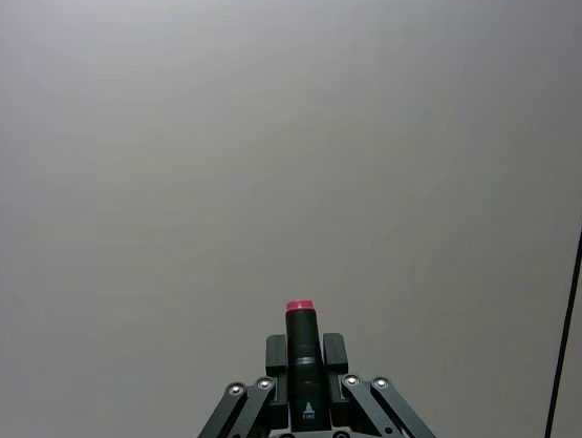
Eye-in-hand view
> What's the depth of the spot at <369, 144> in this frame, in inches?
14.4 in
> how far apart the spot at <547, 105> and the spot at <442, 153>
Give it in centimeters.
8.5 cm
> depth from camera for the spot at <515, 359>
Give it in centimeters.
33.1 cm
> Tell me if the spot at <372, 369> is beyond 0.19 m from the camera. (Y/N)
Y
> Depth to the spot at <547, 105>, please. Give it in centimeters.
31.8 cm
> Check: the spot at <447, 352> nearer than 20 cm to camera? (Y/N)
N
